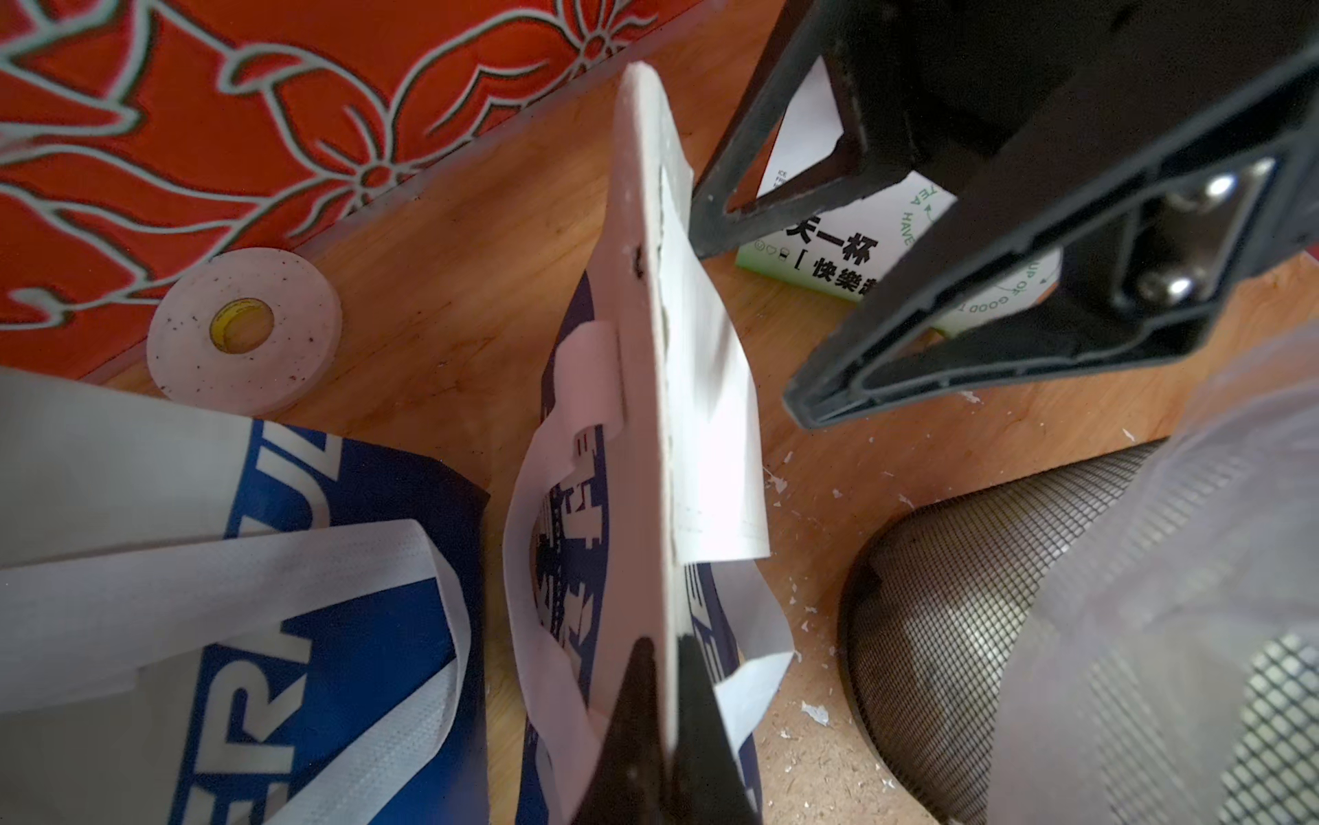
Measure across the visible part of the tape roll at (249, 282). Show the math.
True size ≈ 12.6 cm
Opposite edges: (155, 313), (336, 346)
Size in the image = √((336 - 155)² + (346 - 313)²) = 184 px
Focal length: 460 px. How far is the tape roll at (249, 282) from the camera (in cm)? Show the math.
Distance = focal length × true size / size in the image = 460 × 12.6 / 184 = 31.5 cm
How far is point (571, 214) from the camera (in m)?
0.39
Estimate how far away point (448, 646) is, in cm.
20.0
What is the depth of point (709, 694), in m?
0.08
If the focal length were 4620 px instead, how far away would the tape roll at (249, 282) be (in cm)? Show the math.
Distance = focal length × true size / size in the image = 4620 × 12.6 / 184 = 316.4 cm
